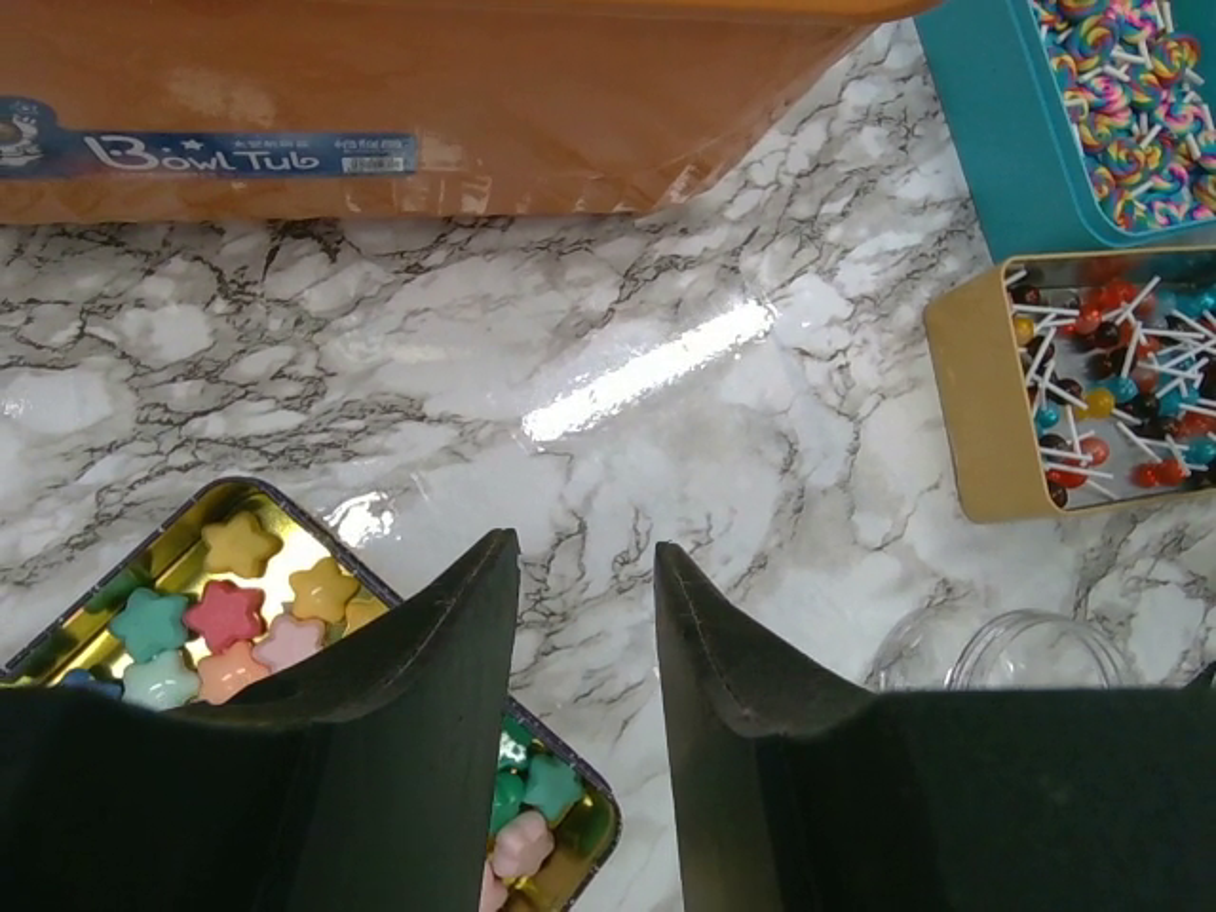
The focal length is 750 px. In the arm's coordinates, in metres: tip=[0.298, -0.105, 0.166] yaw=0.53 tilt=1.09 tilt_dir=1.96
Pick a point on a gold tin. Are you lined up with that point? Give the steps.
Gold tin: at (166, 565)
Going straight down, the gripper lands at: (497, 584)
Gap right in the picture ≈ -0.112 m
Gap up in the picture ≈ 0.005 m
Picture right, in the arm's axes = (cos(yaw), sin(yaw)) = (cos(0.53), sin(0.53)) = (0.863, 0.506)
Picture up, in the arm's axes = (-sin(yaw), cos(yaw)) = (-0.506, 0.863)
Move = gap right * picture right + gap up * picture up = -0.112 * (0.863, 0.506) + 0.005 * (-0.506, 0.863) = (-0.099, -0.052) m
Goal = tip + move = (0.298, -0.105) + (-0.099, -0.052) = (0.199, -0.157) m
Length of the move = sqrt((-0.099)^2 + (-0.052)^2) = 0.112 m
Lined up (within 0.02 m)? 0.112 >= 0.02, so no
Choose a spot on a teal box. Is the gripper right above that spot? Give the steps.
Teal box: at (1015, 141)
Going straight down, the gripper lands at: (497, 584)
Gap right in the picture ≈ 0.235 m
Gap up in the picture ≈ 0.209 m
Picture right, in the arm's axes = (cos(yaw), sin(yaw)) = (cos(0.53), sin(0.53)) = (0.863, 0.506)
Picture up, in the arm's axes = (-sin(yaw), cos(yaw)) = (-0.506, 0.863)
Move = gap right * picture right + gap up * picture up = 0.235 * (0.863, 0.506) + 0.209 * (-0.506, 0.863) = (0.097, 0.299) m
Goal = tip + move = (0.298, -0.105) + (0.097, 0.299) = (0.395, 0.194) m
Length of the move = sqrt(0.097^2 + 0.299^2) = 0.314 m
Lined up (within 0.02 m)? 0.314 >= 0.02, so no
